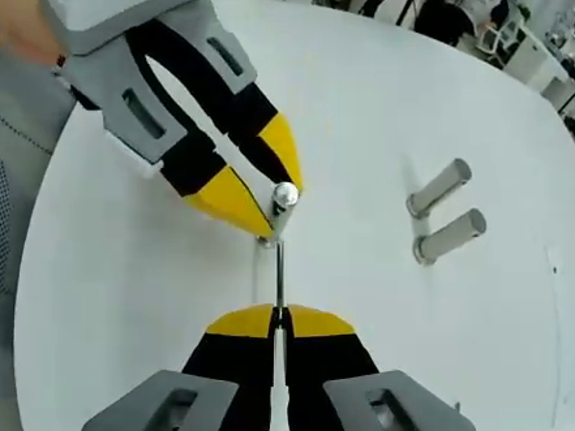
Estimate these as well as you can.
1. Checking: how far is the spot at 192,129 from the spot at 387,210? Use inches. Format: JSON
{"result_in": 6.6}
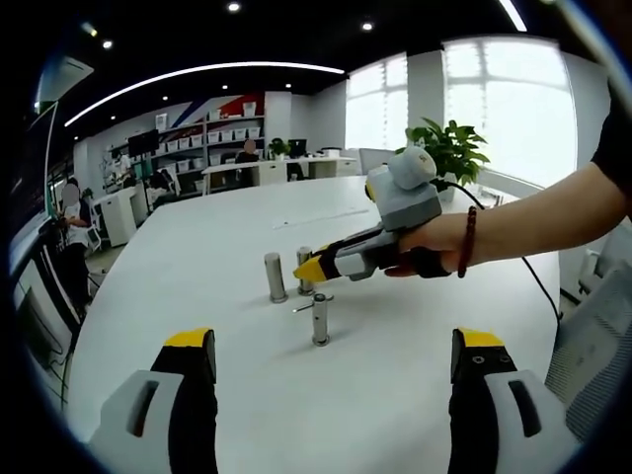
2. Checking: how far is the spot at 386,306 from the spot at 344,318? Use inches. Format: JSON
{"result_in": 2.3}
